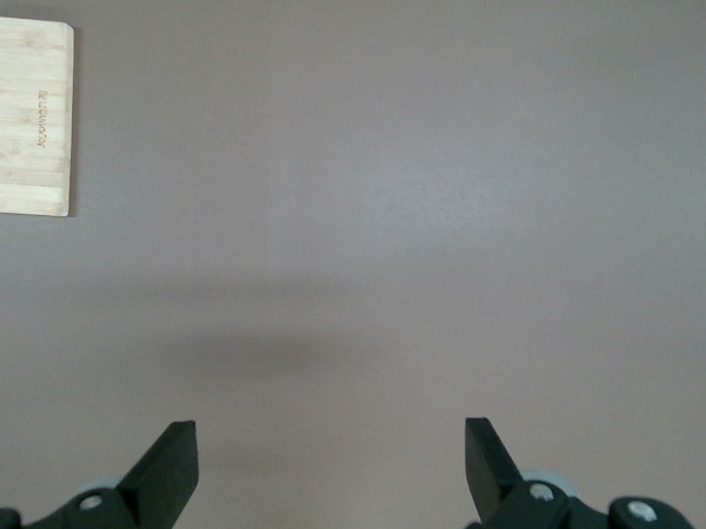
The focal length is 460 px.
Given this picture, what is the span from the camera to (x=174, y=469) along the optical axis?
0.13 m

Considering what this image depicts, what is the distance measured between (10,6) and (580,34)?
0.73m

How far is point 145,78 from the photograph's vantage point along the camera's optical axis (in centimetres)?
58.3

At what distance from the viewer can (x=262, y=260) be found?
0.60 metres

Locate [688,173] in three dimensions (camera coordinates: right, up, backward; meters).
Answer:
(0.445, 0.121, -0.588)

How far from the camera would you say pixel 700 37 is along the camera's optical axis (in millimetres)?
576

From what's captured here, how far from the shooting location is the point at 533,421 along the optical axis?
612 mm

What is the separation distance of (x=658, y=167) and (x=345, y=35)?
1.461ft

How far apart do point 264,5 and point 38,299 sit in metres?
0.48

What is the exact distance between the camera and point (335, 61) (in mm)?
581

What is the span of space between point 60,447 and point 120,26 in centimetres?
56.1

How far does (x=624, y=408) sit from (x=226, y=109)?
0.66 meters

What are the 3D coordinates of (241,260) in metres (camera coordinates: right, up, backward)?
(-0.145, 0.006, -0.599)

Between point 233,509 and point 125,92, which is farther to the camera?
point 233,509

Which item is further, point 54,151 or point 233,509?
point 233,509

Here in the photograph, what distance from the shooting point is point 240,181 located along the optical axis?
0.59m

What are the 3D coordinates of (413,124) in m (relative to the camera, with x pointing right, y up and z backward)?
(0.079, 0.182, -0.586)

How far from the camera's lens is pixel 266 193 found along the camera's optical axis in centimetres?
59.3

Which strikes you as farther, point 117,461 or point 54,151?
point 117,461

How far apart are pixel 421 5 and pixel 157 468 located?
24.12 inches

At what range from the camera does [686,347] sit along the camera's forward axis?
0.60m
